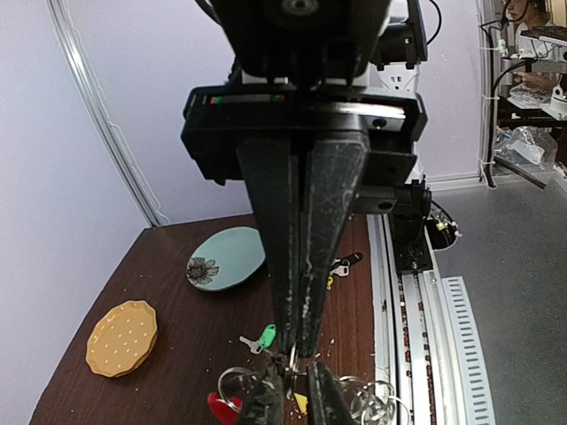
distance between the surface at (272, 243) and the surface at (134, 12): 31.0 inches
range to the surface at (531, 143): 25.1 inches
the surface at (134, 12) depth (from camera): 21.3 inches
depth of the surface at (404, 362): 15.0 inches
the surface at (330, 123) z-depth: 3.9 inches
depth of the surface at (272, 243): 3.8 inches
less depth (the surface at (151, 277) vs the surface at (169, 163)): the surface at (151, 277)
